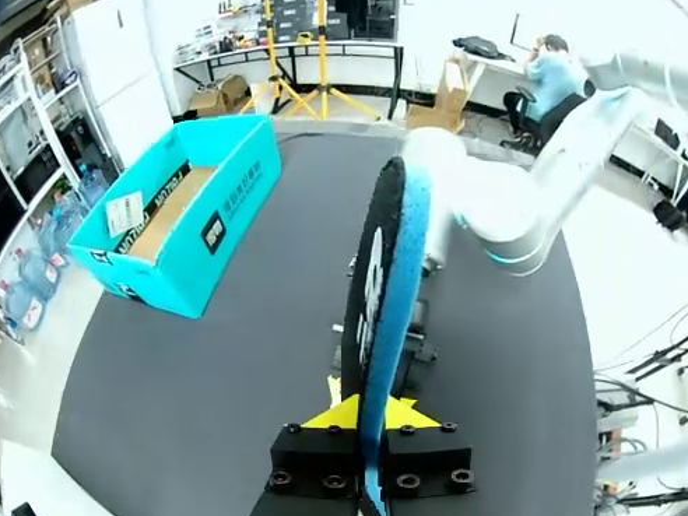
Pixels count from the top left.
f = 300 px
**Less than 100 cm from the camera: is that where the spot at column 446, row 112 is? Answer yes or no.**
No.

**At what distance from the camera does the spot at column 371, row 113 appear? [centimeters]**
248.3 cm.

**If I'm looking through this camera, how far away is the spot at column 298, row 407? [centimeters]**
35.9 cm.

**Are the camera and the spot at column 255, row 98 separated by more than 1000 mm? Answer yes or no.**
Yes.

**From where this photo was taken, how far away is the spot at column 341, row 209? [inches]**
23.3 in.

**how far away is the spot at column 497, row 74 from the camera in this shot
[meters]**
2.249 m.

